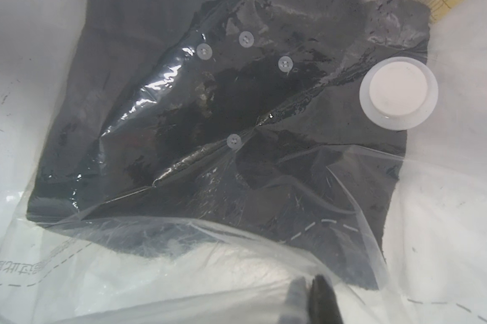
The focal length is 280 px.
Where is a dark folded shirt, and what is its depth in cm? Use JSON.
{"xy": [239, 95], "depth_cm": 21.1}
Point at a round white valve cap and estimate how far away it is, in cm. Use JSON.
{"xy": [399, 93], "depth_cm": 20.1}
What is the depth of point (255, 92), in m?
0.211
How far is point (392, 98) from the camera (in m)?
0.200
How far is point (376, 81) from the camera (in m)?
0.199
